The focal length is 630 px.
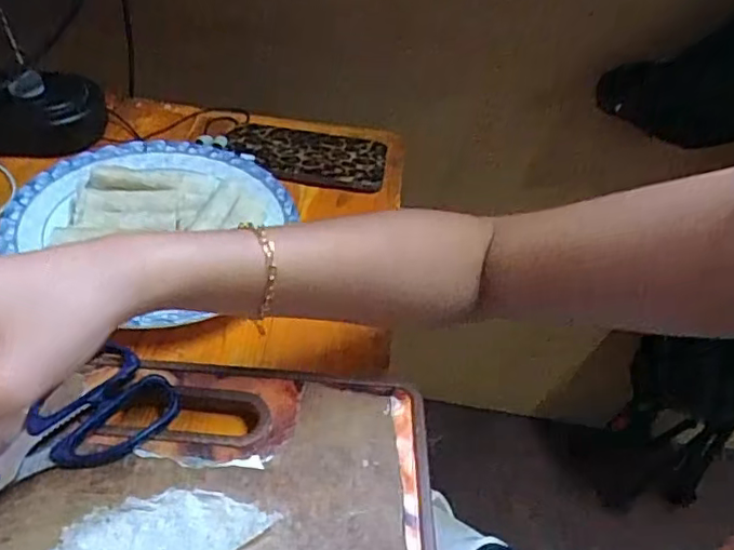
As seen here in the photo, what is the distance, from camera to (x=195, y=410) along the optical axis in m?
0.383

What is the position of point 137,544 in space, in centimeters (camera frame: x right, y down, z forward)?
(-11.7, 13.7, 29.8)

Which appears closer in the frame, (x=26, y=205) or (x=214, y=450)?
(x=214, y=450)

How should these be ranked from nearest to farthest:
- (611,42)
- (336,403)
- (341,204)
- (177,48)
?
1. (336,403)
2. (341,204)
3. (177,48)
4. (611,42)

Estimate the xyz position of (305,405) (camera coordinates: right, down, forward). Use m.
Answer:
(-0.038, 0.080, 0.375)

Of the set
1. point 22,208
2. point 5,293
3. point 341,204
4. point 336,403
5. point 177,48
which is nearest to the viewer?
point 5,293

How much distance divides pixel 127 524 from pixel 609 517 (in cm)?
111.3

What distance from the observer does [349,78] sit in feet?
2.791

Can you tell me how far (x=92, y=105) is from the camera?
1.948 feet

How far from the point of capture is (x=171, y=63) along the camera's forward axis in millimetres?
807

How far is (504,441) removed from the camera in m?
1.299

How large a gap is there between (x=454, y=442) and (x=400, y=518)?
0.990 meters

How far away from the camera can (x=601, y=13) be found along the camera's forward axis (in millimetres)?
802

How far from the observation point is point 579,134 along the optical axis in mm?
985

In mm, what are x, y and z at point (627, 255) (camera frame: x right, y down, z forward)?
(126, -8, 335)

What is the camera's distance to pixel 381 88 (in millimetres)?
900

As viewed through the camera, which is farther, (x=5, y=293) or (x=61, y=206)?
(x=61, y=206)

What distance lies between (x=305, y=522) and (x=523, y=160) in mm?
784

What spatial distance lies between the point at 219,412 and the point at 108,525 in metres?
0.100

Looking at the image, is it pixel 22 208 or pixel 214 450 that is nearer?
pixel 214 450

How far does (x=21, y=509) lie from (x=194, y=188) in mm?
295

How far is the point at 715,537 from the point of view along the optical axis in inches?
45.79

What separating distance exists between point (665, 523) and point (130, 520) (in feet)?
3.755
